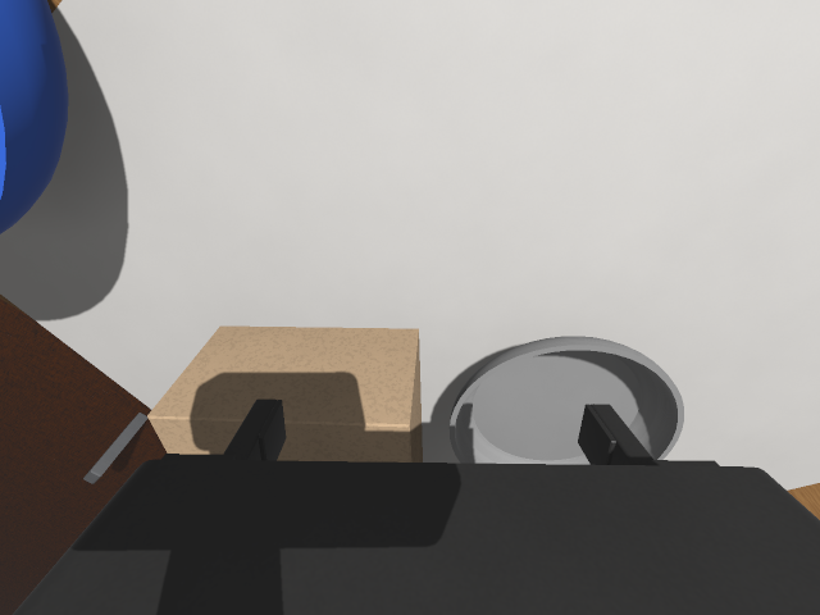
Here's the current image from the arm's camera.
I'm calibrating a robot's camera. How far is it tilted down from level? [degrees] ~57°
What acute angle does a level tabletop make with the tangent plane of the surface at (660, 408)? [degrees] ~55°
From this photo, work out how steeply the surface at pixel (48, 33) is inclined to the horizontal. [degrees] ~65°
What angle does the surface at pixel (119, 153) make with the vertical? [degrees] ~90°
